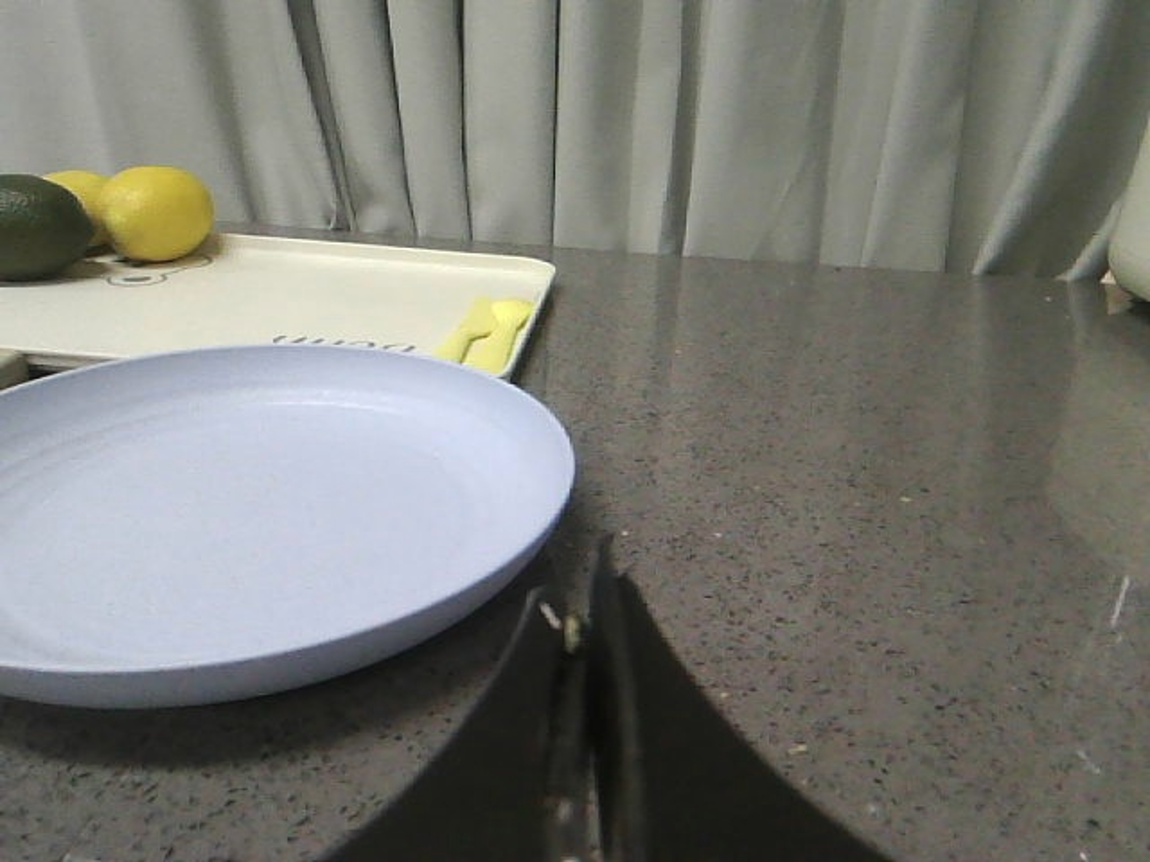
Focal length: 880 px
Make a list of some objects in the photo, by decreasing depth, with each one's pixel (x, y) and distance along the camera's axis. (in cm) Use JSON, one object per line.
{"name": "gray curtain", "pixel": [955, 135], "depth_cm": 69.3}
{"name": "yellow lemon", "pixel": [87, 185], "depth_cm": 61.1}
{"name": "yellow lemon", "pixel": [148, 212], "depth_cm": 59.3}
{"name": "white cutting board", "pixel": [234, 290], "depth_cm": 57.8}
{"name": "white plate", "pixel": [209, 525], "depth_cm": 31.1}

